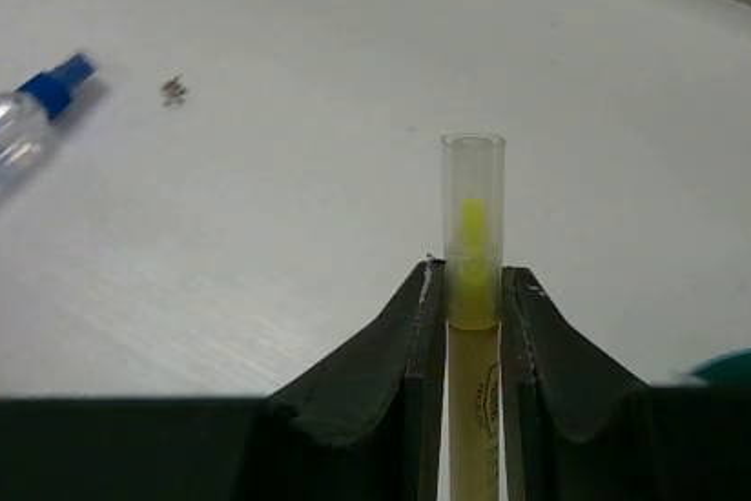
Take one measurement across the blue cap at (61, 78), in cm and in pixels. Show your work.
True span ~ 3.4 cm
Endpoints: (40, 100), (84, 57)
Span in pixels = sqrt((84 - 40)**2 + (100 - 57)**2) = 62 px
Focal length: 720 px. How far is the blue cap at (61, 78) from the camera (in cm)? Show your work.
Depth = focal length * true span / span in pixels = 720 * 3.4 / 62 = 39.5 cm
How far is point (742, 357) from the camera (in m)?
0.265
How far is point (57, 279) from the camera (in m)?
0.347
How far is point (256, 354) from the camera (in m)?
0.339
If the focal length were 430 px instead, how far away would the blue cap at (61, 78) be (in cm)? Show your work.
Depth = focal length * true span / span in pixels = 430 * 3.4 / 62 = 23.6 cm
